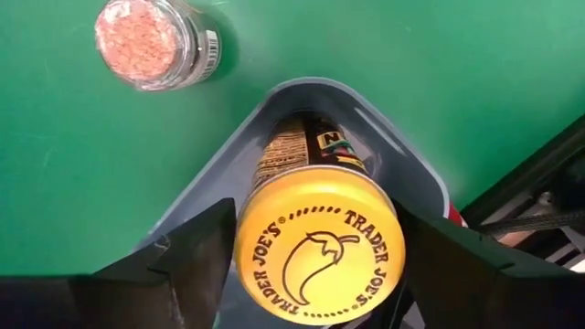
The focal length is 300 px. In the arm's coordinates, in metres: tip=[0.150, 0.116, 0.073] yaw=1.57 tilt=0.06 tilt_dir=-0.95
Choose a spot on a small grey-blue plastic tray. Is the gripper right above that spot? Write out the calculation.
Small grey-blue plastic tray: pixel (401, 156)
Going straight down, the gripper lands at: (320, 212)
Gap right in the picture ≈ 0.043 m
Gap up in the picture ≈ 0.003 m
Picture right, in the arm's axes = (cos(yaw), sin(yaw)) = (cos(1.57), sin(1.57)) = (0.001, 1.000)
Picture up, in the arm's axes = (-sin(yaw), cos(yaw)) = (-1.000, 0.001)
Move = gap right × picture right + gap up × picture up = 0.043 × (0.001, 1.000) + 0.003 × (-1.000, 0.001) = (-0.003, 0.043) m
New position = tip + move = (0.150, 0.116) + (-0.003, 0.043) = (0.147, 0.159) m
Length of the move = √((-0.003)² + 0.043²) = 0.043 m
Lined up (within 0.02 m)? 0.043 ≥ 0.02, so no
